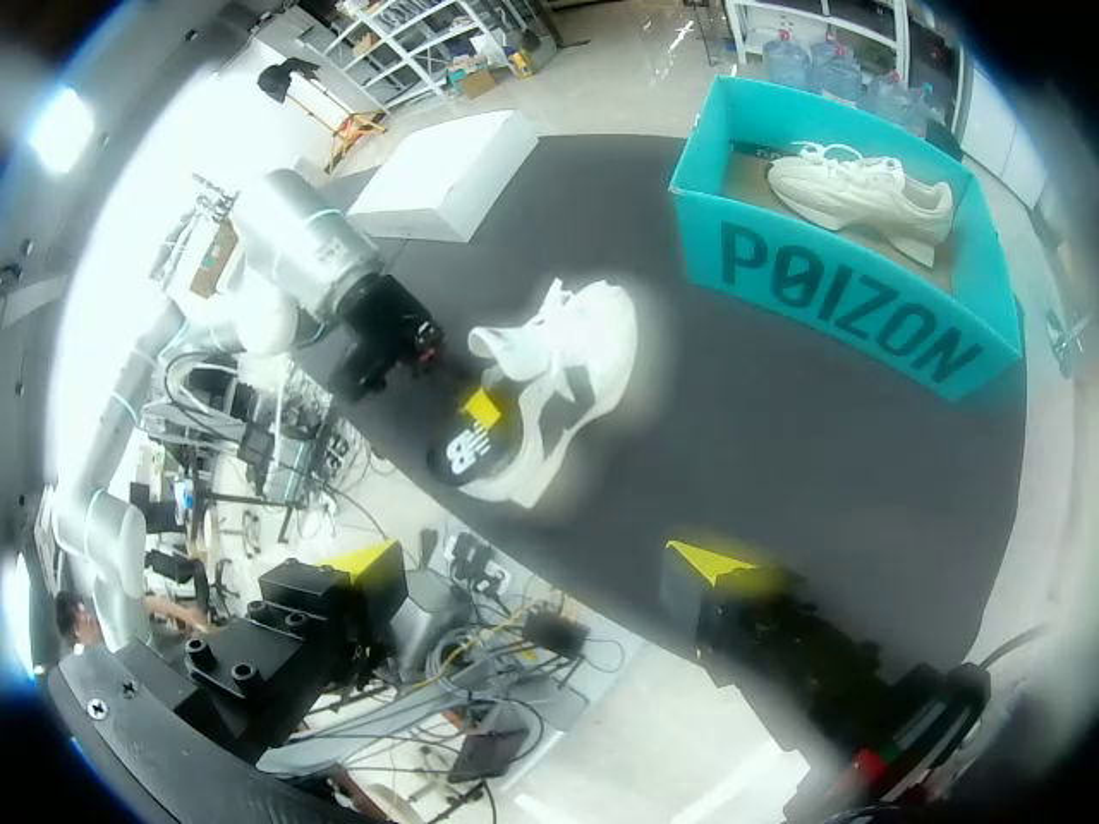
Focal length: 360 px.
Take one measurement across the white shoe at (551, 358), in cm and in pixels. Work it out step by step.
True size: about 23.5 cm
Endpoints: (545, 489), (556, 280)
Apparent size = sqrt((556 - 545)^2 + (489 - 280)^2) = 209 px
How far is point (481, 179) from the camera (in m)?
0.543
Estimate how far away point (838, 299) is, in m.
0.252
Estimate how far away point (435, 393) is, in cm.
54.1
